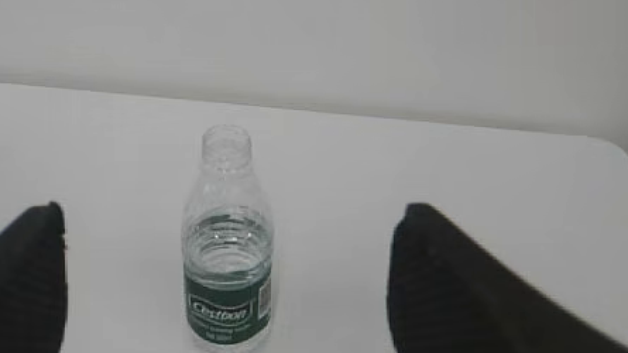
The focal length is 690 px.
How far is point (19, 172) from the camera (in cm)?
64.5
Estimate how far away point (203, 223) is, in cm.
43.1
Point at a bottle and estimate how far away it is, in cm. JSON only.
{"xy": [227, 225], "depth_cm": 42.8}
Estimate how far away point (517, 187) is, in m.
0.620
